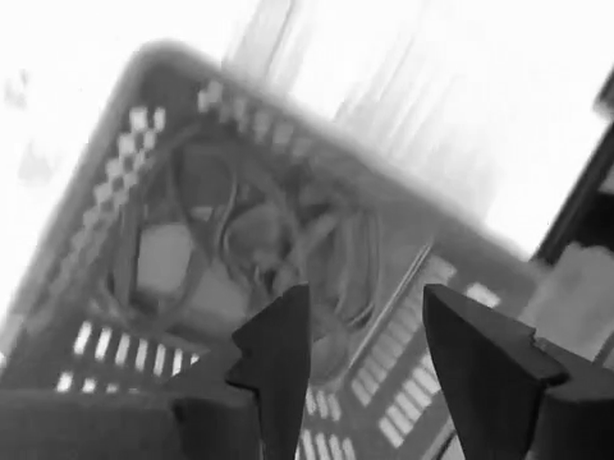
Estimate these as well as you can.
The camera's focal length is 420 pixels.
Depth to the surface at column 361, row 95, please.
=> 16.2 cm.
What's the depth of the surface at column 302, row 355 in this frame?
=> 9.0 cm.
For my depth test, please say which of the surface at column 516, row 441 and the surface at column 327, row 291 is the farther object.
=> The surface at column 327, row 291.
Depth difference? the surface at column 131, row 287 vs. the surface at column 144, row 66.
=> 6.9 cm.
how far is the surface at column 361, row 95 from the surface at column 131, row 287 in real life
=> 11.5 cm.
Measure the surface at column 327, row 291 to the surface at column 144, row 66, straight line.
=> 12.0 cm.
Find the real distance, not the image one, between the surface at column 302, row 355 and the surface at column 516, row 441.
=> 4.4 cm.
